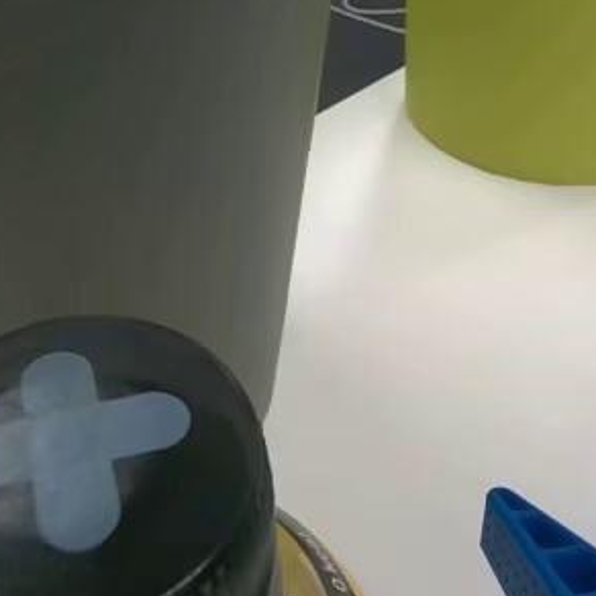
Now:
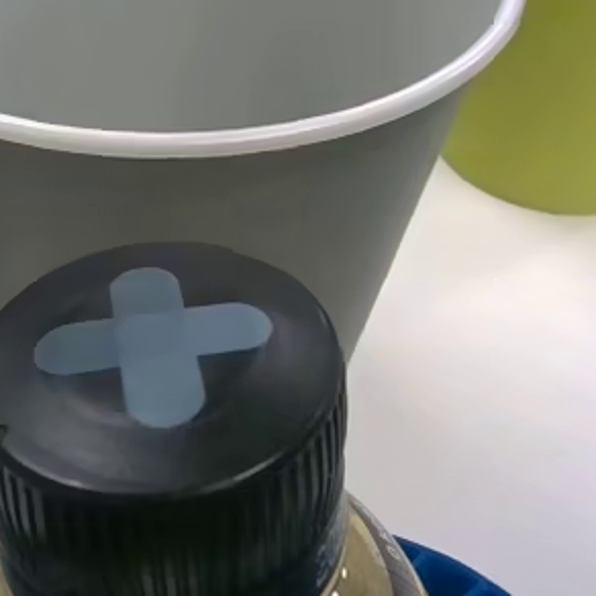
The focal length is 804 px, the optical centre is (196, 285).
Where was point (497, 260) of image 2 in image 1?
[478, 235]
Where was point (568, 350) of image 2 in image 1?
[564, 330]
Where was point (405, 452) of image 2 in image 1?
[353, 450]
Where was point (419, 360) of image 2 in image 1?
[378, 345]
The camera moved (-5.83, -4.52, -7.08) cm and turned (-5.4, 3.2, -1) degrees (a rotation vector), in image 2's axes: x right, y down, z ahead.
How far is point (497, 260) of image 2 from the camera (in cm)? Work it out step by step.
In image 1: (478, 235)
Lens distortion: small
Corrected for the turn = (478, 235) rotated by (5.4, -3.2, 1) degrees = (432, 164)
Parallax in y = 164 − 260 = -96 px
Pixels from centre = 164 − 285 = -121 px
Depth = (focal length × move down − pixels from centre × move ahead) / parallax = (804 × (-4.52) − (-121) × (-7.08)) / (-96) = (-3634.08 − 856.68) / (-96) = -4490.76 / (-96) = 46.8 cm
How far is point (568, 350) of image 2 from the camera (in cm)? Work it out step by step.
In image 1: (564, 330)
Lens distortion: small
Corrected for the turn = (564, 330) rotated by (5.4, -3.2, 1) degrees = (510, 260)
Parallax in y = 260 − 350 = -90 px
Pixels from centre = 260 − 285 = -25 px
Depth = (focal length × move down − pixels from centre × move ahead) / parallax = (804 × (-4.52) − (-25) × (-7.08)) / (-90) = (-3634.08 − 177) / (-90) = -3811.08 / (-90) = 42.3 cm
